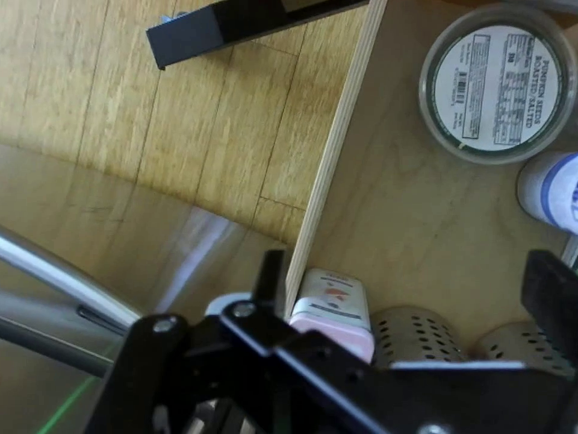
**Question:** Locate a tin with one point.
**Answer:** (498, 87)

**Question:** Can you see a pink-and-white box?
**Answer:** Yep

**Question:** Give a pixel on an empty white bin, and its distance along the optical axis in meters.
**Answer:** I don't see any empty white bin in this image.

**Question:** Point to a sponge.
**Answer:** There isn't a sponge in this view.

